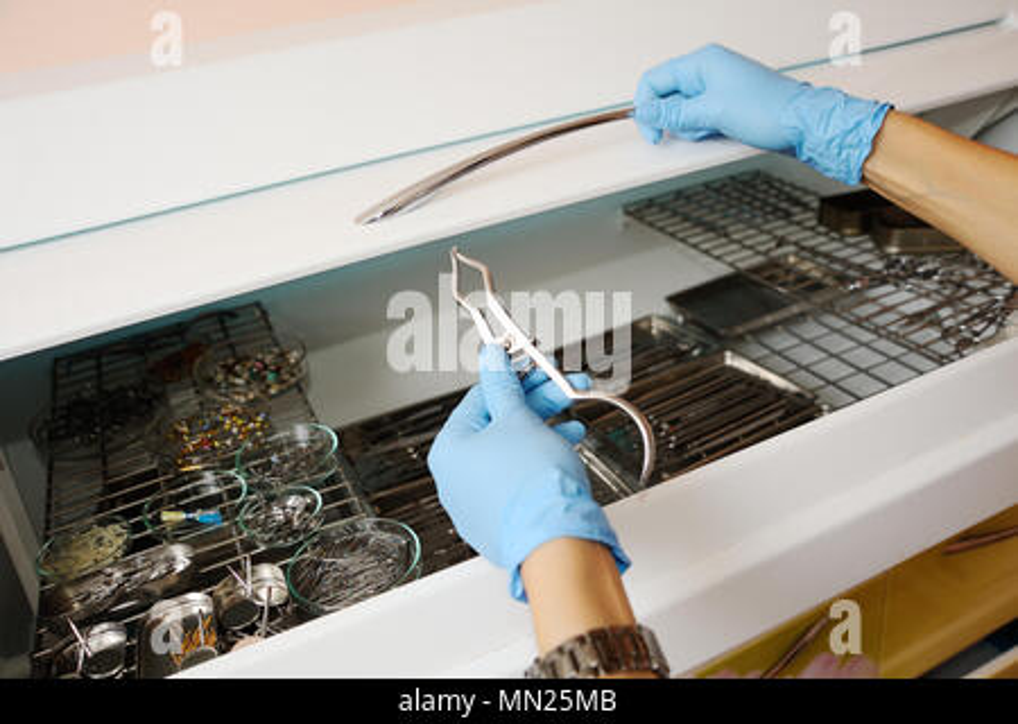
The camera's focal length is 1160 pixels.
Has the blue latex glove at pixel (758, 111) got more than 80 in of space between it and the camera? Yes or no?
no

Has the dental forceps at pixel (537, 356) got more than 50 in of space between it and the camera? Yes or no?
no

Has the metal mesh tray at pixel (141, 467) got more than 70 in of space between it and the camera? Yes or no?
no

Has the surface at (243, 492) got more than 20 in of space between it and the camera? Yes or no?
yes

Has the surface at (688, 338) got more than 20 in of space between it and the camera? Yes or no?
yes

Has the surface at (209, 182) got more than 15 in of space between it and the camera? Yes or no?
yes

